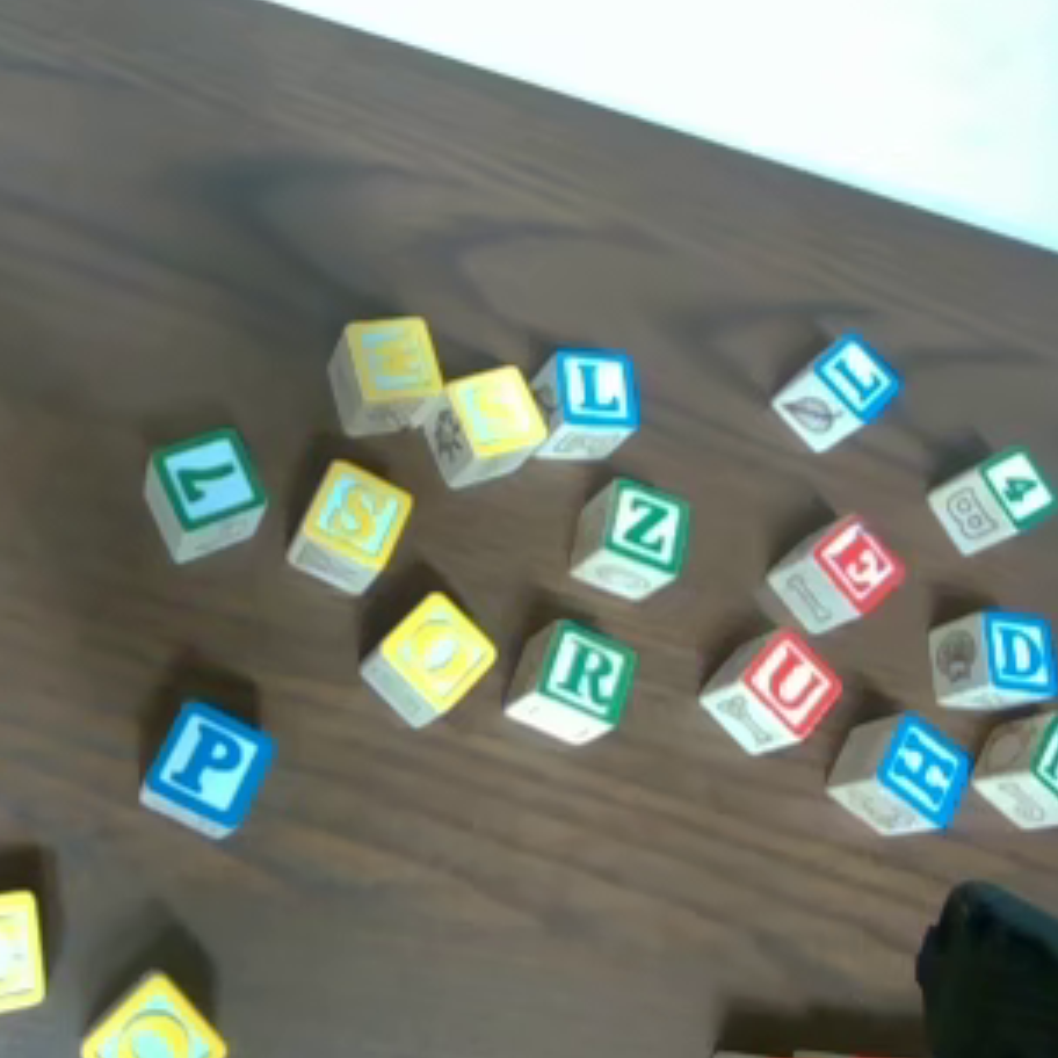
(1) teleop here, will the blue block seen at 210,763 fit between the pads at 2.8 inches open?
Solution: Yes.
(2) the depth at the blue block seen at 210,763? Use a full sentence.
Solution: The scene depth at the blue block seen at 210,763 is 13.3 inches.
